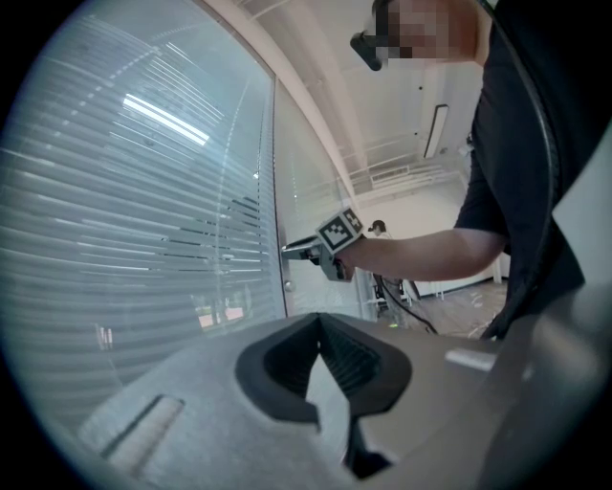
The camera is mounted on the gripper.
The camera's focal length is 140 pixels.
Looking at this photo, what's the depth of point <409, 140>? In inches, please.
about 83.6 inches
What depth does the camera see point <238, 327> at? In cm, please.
about 23.7 centimeters
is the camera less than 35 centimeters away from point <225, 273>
yes
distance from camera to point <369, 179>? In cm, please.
about 308.0 centimeters
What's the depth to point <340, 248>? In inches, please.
about 10.9 inches
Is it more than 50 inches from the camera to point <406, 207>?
yes
